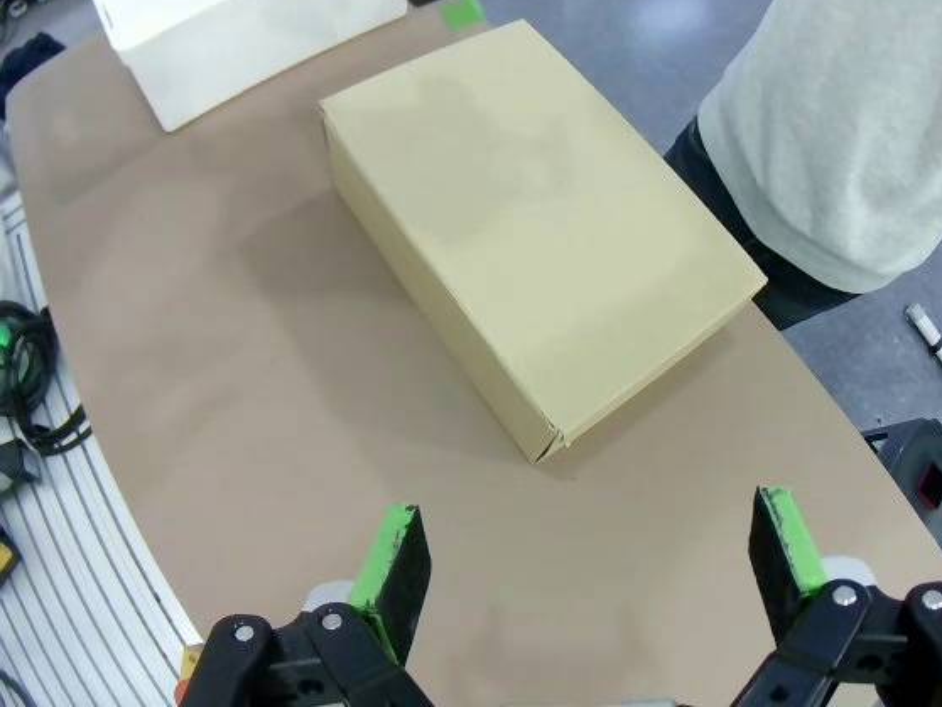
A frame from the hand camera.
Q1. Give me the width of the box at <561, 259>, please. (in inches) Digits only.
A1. 9.2

